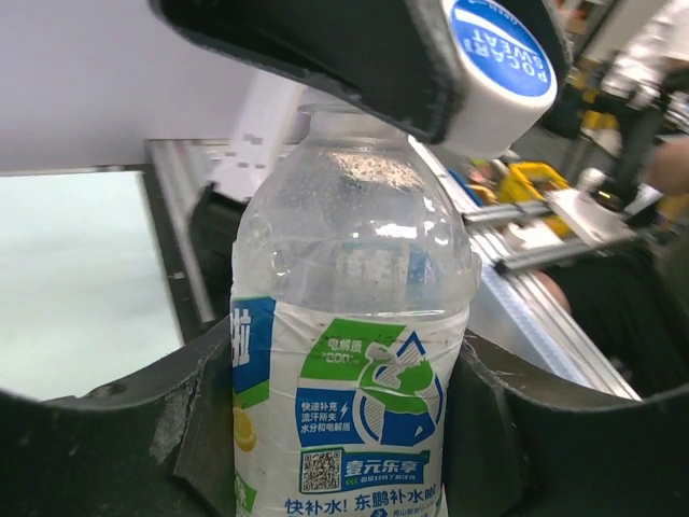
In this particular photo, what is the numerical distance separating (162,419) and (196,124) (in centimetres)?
74.6

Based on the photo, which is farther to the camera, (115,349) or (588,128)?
(588,128)

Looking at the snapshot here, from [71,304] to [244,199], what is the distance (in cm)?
24.3

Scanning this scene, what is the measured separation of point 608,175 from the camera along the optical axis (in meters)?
0.857

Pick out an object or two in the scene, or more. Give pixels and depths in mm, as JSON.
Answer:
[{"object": "white-and-blue label", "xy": [354, 248], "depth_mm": 93}]

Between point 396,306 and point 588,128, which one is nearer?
point 396,306

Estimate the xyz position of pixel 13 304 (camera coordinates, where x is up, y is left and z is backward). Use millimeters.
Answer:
(-48, 375, -467)

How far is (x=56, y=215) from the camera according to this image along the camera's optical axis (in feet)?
1.839

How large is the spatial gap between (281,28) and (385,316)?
0.075 meters

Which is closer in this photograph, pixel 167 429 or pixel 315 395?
pixel 167 429

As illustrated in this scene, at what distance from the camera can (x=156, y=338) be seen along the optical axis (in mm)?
493

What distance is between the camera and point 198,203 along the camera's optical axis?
464 millimetres

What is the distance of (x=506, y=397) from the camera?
0.076 metres

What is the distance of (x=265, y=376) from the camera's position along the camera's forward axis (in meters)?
0.096

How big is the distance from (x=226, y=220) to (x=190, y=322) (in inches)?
5.89

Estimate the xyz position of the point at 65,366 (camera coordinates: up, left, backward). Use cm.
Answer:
(-11.1, 30.0, -44.0)

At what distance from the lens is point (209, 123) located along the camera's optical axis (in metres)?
0.737

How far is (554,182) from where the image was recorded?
2469mm
